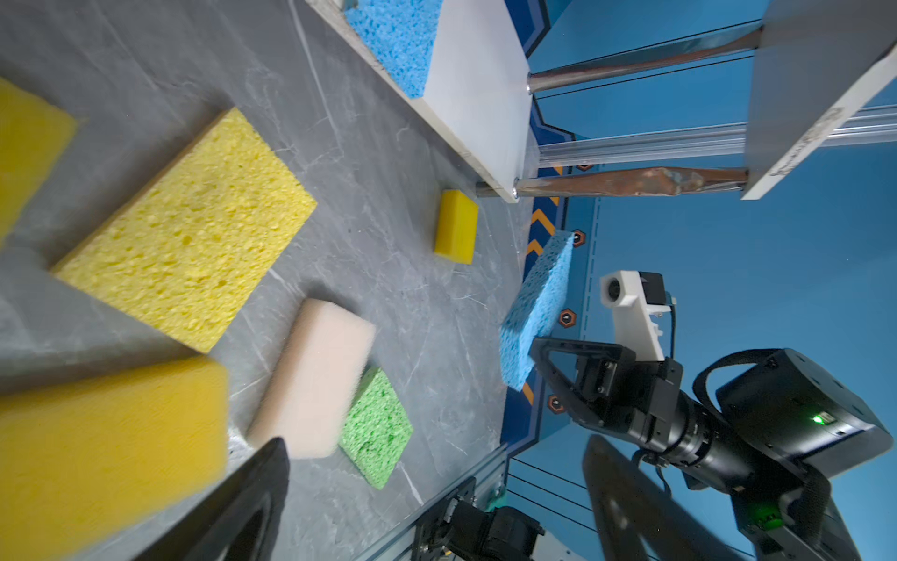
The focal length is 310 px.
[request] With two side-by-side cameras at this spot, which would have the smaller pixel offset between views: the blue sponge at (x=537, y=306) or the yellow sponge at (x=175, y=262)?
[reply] the blue sponge
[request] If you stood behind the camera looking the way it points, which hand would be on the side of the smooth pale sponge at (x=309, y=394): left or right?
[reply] left
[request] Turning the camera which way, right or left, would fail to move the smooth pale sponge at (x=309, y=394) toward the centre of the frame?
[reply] right
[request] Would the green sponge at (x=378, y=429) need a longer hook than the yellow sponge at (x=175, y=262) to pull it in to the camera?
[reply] yes
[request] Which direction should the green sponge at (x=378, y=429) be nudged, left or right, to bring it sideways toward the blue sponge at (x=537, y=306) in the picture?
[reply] right
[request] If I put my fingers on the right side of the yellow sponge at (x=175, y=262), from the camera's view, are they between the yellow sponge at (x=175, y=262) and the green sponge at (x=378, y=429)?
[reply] yes
